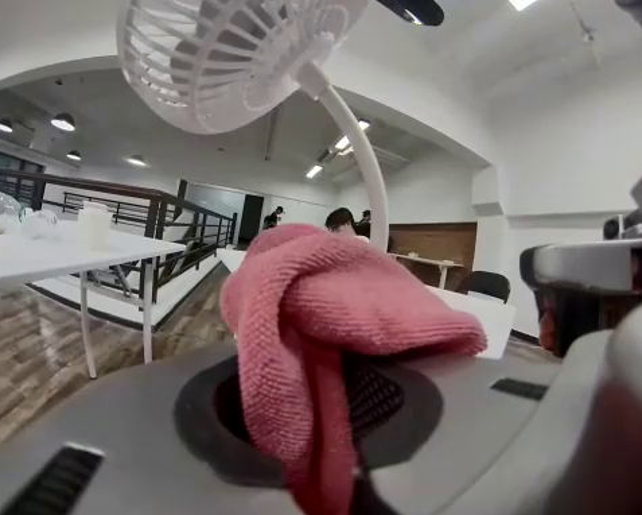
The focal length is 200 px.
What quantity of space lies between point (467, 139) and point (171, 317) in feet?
11.241

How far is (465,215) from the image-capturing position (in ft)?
9.016

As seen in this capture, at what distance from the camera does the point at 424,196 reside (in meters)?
3.512

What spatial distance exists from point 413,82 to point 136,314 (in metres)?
3.163

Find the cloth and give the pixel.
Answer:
[322, 324]

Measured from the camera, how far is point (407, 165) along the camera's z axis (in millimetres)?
3887

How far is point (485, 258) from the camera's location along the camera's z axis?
229.0 centimetres

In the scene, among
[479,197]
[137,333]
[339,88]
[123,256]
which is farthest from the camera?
[479,197]

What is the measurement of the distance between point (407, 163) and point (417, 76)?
2482mm

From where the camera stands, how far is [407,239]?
13.060 feet

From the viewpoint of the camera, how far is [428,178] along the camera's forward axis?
3.403 metres

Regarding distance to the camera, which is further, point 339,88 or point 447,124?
point 447,124

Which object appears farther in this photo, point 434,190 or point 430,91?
point 434,190

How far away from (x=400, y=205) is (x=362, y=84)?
307.1cm

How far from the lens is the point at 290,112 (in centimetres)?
340.8

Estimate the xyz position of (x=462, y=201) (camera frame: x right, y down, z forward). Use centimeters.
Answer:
(222.5, -80.0, 278.3)

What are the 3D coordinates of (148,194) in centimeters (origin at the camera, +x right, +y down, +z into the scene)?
(-115.4, -39.1, 103.1)

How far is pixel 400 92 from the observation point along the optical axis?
4.863ft
